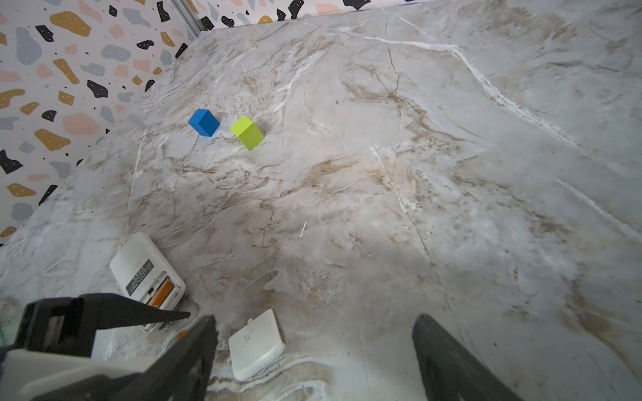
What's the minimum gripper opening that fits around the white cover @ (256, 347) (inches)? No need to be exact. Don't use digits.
two inches
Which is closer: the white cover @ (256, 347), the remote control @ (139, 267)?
the white cover
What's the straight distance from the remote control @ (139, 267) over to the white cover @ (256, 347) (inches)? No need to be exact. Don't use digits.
seven inches
